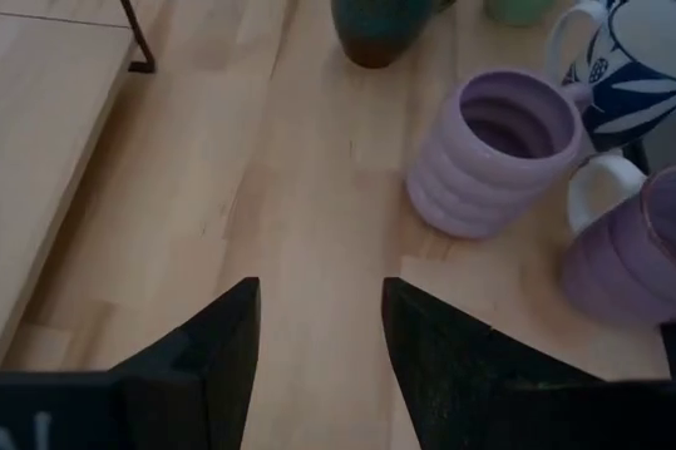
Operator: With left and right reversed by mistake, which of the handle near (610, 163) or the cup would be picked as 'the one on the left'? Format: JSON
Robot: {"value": "the handle"}
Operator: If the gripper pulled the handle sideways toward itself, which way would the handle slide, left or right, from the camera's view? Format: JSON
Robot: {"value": "left"}
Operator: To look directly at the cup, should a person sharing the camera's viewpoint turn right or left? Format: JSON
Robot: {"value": "right"}
